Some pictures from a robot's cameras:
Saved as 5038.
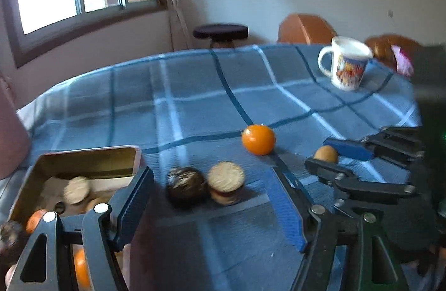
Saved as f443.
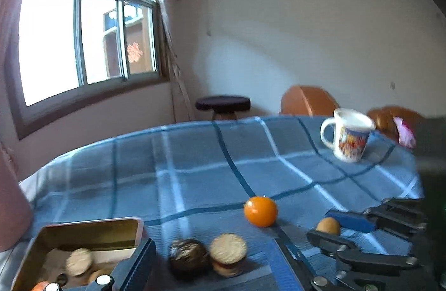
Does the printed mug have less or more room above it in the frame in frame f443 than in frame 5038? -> more
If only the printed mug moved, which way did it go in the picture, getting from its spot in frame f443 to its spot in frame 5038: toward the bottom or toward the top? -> toward the top
